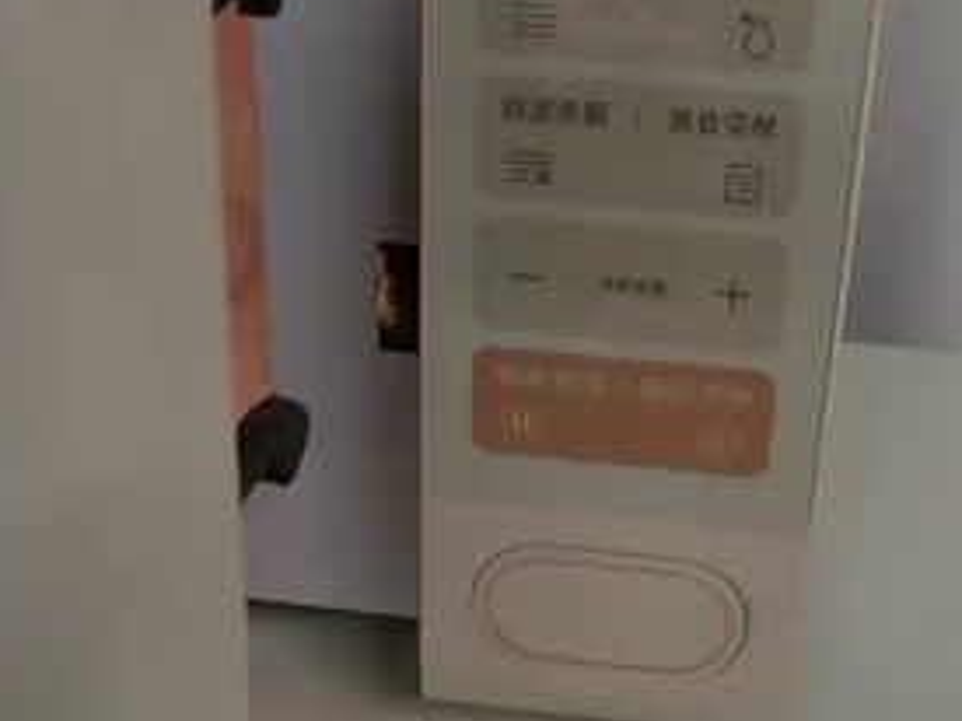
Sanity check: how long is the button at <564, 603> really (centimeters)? 6 centimetres
